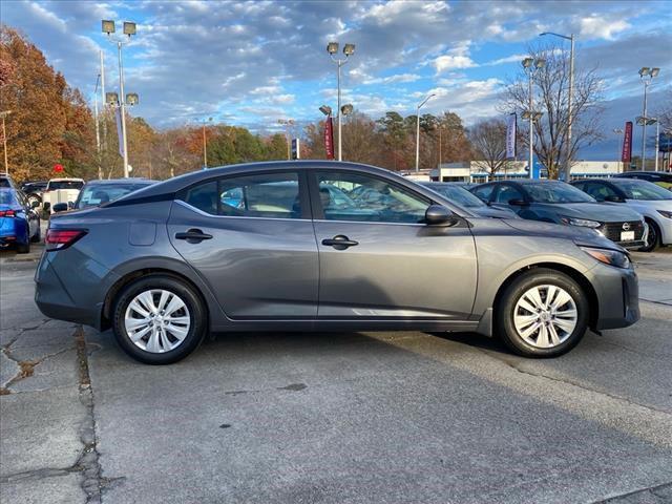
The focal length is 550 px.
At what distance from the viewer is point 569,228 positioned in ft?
15.7

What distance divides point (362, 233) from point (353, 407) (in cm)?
140

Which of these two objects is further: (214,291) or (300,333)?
(300,333)

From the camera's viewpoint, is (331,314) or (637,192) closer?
(331,314)

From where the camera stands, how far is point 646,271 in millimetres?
9016

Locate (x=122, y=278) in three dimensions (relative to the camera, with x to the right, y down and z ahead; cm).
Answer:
(-172, 22, 446)

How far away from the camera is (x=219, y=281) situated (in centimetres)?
443

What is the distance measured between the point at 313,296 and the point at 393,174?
1.21 m

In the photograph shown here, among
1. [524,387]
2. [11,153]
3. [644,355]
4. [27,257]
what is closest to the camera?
[524,387]

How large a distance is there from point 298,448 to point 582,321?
270 centimetres

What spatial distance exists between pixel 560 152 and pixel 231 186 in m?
22.8

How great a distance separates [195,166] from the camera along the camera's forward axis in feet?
241

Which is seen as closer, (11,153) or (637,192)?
(637,192)

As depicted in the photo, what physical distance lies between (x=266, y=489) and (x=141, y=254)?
2.35 m

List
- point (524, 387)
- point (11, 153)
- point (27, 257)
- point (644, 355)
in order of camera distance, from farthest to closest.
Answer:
point (11, 153)
point (27, 257)
point (644, 355)
point (524, 387)

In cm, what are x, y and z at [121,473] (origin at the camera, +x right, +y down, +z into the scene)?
(-114, 118, 296)

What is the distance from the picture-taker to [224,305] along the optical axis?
447 cm

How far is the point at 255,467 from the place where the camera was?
2973mm

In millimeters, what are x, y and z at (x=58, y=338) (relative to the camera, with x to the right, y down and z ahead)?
(-2769, 864, 5527)

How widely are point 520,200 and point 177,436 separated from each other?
852cm

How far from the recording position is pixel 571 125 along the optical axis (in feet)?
76.9

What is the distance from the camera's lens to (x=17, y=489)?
284 centimetres

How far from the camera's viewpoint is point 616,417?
3.51 m
